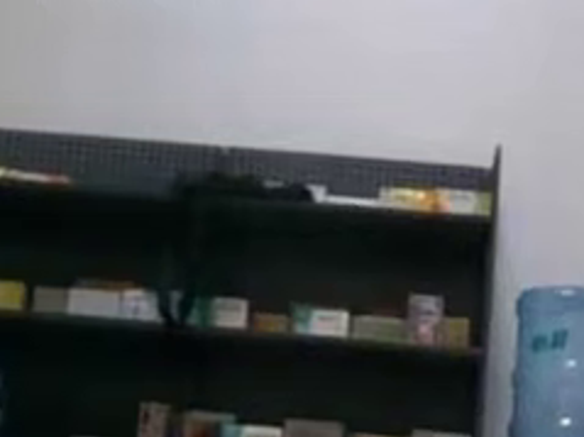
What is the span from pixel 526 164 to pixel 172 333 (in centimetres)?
101.6

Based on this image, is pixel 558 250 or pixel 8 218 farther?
pixel 8 218

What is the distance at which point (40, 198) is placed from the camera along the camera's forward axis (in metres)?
2.113

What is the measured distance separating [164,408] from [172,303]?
33.2 cm

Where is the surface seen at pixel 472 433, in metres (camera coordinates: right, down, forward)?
(0.463, 0.550, 1.988)

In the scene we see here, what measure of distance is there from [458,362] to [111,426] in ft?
3.013

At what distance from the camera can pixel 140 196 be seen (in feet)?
6.460

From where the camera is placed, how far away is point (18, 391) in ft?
7.197

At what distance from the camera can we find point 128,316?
6.541 ft

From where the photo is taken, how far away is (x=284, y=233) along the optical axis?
2.130 meters

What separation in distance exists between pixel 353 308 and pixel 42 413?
0.855m

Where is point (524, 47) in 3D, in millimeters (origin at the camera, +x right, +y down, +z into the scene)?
(635, -464, 2196)

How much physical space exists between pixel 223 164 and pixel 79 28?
574mm

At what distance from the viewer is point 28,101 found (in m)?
2.393

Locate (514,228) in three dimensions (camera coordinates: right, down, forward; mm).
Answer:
(592, 25, 2101)

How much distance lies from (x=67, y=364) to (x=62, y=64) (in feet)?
2.726

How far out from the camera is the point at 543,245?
2.077 meters

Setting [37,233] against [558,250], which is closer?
[558,250]

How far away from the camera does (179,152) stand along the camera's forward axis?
7.491ft

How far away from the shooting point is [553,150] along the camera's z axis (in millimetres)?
2125
